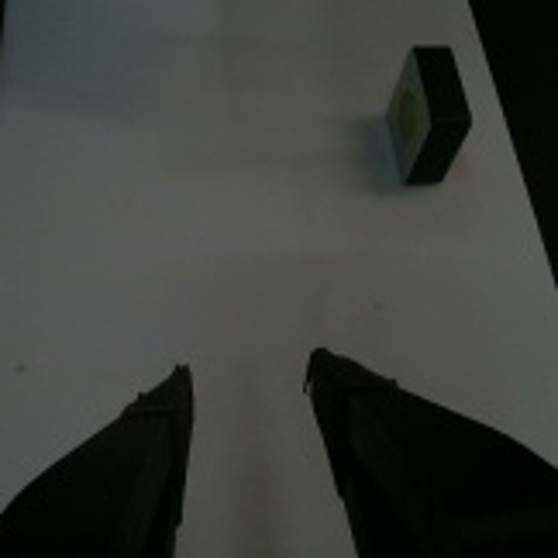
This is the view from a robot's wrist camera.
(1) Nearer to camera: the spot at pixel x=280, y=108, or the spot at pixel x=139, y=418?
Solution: the spot at pixel x=139, y=418
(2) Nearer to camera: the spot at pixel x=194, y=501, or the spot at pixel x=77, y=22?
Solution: the spot at pixel x=194, y=501
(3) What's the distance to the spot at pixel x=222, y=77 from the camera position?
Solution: approx. 0.284 m
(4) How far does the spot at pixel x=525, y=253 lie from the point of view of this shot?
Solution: approx. 0.267 m
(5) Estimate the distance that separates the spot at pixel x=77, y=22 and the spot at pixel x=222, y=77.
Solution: approx. 0.084 m
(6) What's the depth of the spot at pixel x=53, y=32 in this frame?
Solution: approx. 0.281 m
